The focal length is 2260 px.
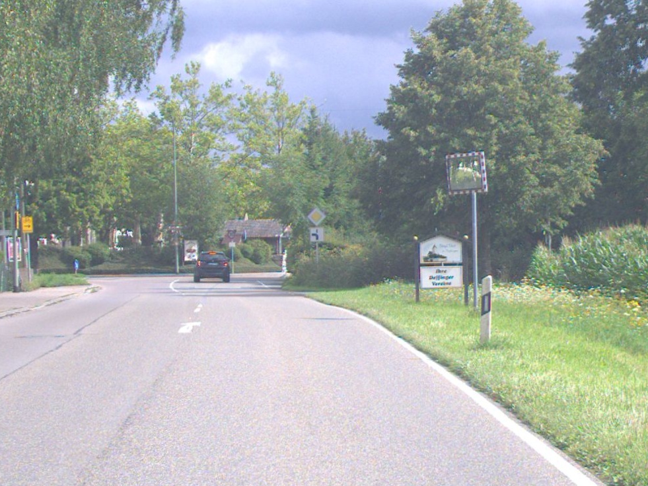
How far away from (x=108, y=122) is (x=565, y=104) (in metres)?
24.6

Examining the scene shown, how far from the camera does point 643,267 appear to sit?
51206 millimetres

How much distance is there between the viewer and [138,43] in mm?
58663

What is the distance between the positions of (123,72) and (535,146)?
69.3ft

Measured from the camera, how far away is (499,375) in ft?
75.3

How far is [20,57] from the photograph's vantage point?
39.3 meters

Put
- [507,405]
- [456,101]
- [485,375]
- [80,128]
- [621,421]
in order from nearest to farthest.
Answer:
[621,421], [507,405], [485,375], [80,128], [456,101]

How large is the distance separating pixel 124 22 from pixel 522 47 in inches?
914

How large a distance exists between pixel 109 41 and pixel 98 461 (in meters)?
37.9

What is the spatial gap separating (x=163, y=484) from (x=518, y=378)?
898 centimetres

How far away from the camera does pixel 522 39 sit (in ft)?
256

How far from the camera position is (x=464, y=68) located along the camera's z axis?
3061 inches

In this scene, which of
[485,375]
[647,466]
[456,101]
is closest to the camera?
[647,466]

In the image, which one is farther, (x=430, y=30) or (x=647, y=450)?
(x=430, y=30)

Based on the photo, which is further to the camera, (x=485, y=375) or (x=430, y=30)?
(x=430, y=30)

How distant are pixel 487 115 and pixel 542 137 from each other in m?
2.08

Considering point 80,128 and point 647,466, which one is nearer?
point 647,466

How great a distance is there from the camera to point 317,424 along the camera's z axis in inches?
699

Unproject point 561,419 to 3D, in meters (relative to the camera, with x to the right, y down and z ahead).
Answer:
(1.86, 1.37, 17.66)

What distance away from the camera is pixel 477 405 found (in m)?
19.8

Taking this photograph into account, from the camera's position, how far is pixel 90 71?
2033 inches

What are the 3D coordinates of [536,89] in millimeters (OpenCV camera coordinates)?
(7185, -5167, 76588)

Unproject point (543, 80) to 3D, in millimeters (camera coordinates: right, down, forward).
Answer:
(7665, -5622, 78964)
